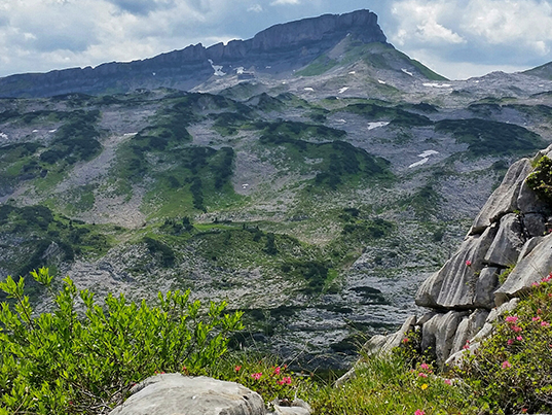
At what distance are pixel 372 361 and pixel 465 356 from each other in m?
3.50

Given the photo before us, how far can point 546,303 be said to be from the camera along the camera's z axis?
487 inches

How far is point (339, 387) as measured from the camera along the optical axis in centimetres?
1175

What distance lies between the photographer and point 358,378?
1294 cm

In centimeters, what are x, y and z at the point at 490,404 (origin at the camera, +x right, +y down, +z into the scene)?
(395, 361, 972)

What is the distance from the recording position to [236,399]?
8.31 m

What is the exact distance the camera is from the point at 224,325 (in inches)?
441

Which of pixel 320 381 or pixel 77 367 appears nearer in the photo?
pixel 77 367

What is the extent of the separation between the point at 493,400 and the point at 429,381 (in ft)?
5.13

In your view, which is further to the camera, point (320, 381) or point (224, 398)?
point (320, 381)

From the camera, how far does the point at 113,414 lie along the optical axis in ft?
27.5

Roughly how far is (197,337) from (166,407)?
3124 millimetres

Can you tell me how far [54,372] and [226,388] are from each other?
3.76m

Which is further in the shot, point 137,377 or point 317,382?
point 317,382

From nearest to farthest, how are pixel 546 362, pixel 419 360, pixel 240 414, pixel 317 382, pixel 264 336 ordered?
pixel 240 414 → pixel 546 362 → pixel 317 382 → pixel 419 360 → pixel 264 336

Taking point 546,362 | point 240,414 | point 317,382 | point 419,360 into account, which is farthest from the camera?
point 419,360

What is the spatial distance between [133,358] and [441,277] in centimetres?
1469

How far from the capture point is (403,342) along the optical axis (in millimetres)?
20447

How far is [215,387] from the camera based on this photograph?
8.67 metres

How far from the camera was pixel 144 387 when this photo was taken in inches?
360

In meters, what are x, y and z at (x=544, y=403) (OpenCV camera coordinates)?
(4.77, 3.48, 9.35)

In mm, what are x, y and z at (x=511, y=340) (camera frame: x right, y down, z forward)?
(4930, 2778, 11069)

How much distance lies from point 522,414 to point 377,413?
7.59ft
